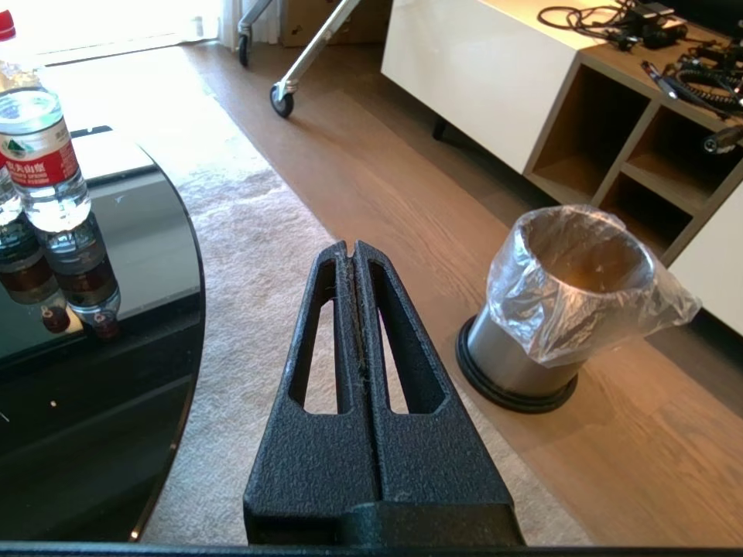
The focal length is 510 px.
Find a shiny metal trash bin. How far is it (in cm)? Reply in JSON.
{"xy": [555, 310], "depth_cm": 69.1}
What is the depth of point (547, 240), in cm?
84.8
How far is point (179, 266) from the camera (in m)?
0.484
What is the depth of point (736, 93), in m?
0.834
